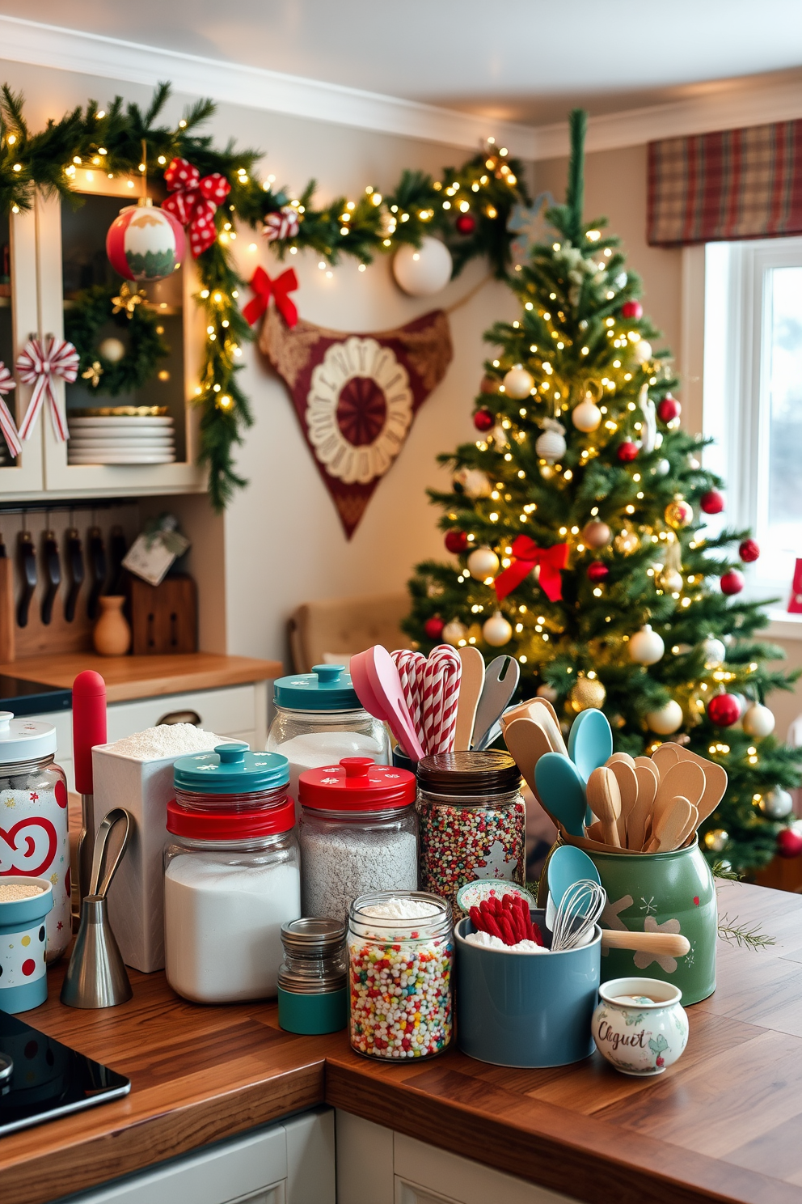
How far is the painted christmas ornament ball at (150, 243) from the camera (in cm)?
315.4
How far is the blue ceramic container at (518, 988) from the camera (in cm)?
109.1
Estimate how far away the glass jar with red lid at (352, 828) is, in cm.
123.5
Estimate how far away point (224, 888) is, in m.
1.210
